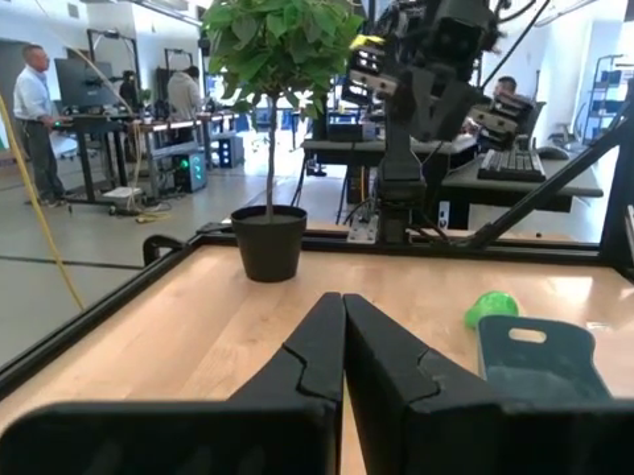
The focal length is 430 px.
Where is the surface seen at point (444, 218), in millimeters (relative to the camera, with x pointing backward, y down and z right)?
(-1184, -52, 349)

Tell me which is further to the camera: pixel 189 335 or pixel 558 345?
pixel 189 335

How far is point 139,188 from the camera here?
4834 mm

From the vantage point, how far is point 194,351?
1.575 feet

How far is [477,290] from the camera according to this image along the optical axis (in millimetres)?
636

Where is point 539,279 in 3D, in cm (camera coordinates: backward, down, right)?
(-68.2, 6.6, 35.2)

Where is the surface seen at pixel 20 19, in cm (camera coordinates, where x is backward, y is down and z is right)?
(-481.2, -251.6, -341.4)

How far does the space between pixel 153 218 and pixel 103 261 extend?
41.75 inches

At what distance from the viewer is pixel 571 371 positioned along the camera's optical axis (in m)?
0.409

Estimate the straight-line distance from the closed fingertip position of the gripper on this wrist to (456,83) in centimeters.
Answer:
36.9

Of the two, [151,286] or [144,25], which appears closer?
[151,286]

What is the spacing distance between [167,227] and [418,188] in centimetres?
335.8

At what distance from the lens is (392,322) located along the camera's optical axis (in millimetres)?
88

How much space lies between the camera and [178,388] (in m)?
0.416

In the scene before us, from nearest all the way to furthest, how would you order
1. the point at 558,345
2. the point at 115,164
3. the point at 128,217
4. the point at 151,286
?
1. the point at 558,345
2. the point at 151,286
3. the point at 128,217
4. the point at 115,164

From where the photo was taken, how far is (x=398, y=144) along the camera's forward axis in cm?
74.2

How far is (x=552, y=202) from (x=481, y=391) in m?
1.135

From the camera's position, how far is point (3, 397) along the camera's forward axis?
39.6cm

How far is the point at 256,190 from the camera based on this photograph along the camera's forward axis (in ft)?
16.599

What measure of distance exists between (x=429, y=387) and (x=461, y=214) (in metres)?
1.165

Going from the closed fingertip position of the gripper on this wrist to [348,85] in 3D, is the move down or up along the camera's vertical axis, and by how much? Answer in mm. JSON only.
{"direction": "up", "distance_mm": 176}

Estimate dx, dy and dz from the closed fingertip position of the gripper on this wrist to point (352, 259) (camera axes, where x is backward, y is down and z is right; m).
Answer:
(-0.654, 0.019, 0.054)

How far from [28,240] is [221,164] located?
114.65 inches

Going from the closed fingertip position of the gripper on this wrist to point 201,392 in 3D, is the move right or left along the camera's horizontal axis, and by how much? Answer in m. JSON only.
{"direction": "left", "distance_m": 0.120}

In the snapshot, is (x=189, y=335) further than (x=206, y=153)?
No

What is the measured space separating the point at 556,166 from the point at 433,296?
898 millimetres

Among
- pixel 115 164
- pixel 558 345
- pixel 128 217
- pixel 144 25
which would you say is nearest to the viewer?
pixel 558 345
